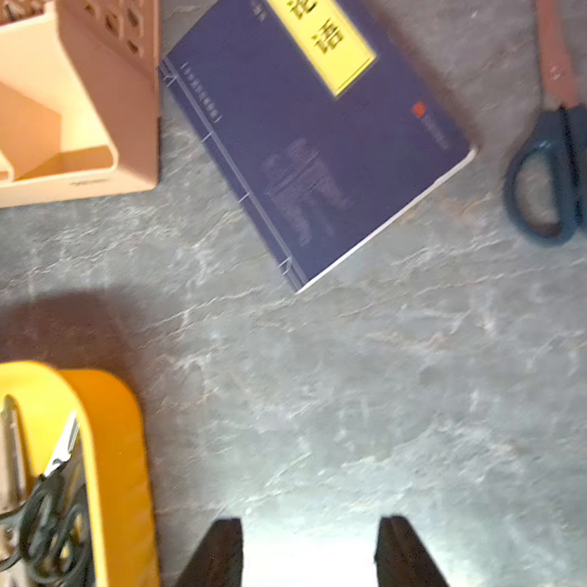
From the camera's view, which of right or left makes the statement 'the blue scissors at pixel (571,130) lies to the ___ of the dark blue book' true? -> right
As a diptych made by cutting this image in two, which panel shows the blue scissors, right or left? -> right
